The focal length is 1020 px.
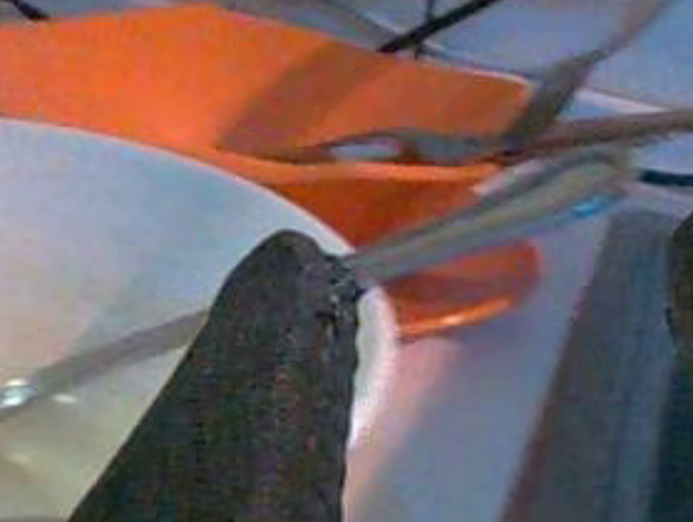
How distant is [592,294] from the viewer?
37.0 cm

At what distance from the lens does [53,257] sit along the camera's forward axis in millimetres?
201

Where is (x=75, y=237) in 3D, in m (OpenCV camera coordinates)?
(-0.054, -0.005, 0.203)

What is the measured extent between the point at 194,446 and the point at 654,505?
0.218 metres

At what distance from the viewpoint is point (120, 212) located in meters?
0.206

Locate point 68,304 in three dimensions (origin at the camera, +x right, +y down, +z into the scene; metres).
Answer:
(-0.053, 0.008, 0.196)

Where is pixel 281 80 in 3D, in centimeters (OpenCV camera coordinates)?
(-2.7, -7.4, 41.1)

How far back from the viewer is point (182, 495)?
0.066 m

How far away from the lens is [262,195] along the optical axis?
202mm

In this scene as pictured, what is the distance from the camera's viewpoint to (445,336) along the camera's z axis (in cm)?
32.7

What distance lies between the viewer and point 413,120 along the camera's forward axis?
1.289 feet

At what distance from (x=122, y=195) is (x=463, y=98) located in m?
0.205

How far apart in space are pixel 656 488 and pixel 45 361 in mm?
165

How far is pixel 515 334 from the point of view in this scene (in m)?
0.333

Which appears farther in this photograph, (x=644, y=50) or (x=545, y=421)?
(x=644, y=50)

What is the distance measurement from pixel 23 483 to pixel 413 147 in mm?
160

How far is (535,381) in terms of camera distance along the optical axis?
12.13 inches

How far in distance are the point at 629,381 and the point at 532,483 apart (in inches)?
2.91

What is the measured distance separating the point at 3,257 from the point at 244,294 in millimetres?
128
